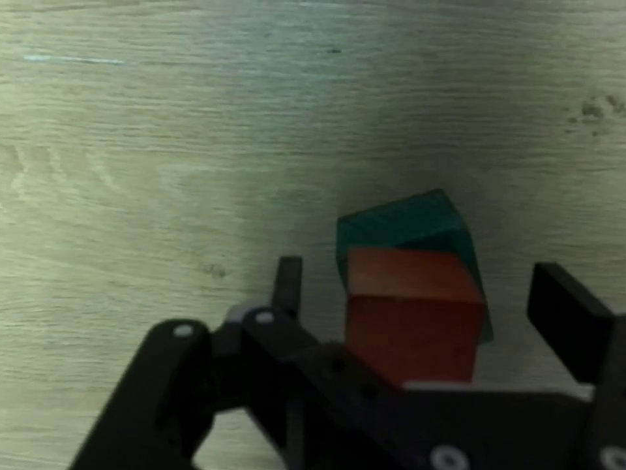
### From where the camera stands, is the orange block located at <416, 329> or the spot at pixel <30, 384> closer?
The orange block located at <416, 329> and the spot at pixel <30, 384> differ in depth, and the closer of them is the orange block located at <416, 329>.

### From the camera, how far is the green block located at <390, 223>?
Looking through the camera, the green block located at <390, 223> is about 19.6cm away.

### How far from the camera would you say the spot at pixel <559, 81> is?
Measured from the camera, the spot at pixel <559, 81> is 20.2cm away.

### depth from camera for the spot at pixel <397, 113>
The spot at pixel <397, 113> appears at a camera distance of 21.1cm.

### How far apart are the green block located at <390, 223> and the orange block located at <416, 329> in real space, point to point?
The 3D distance between the green block located at <390, 223> and the orange block located at <416, 329> comes to 5.9cm.

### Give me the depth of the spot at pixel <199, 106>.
The range from the camera to the spot at pixel <199, 106> is 21.5cm.

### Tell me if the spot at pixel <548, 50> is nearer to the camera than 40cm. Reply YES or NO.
YES.

